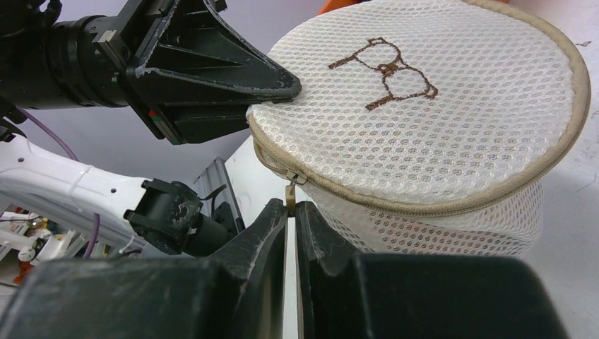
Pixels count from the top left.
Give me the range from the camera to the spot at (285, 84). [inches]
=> 6.3 in, roughly.
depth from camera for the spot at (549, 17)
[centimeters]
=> About 33.2 cm from the camera.
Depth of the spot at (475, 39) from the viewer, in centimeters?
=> 16.8 cm or so.
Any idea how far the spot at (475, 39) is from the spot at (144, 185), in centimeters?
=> Just about 40.4 cm.
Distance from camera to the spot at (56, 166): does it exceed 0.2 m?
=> Yes
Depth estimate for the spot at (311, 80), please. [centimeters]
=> Looks like 16.9 cm.
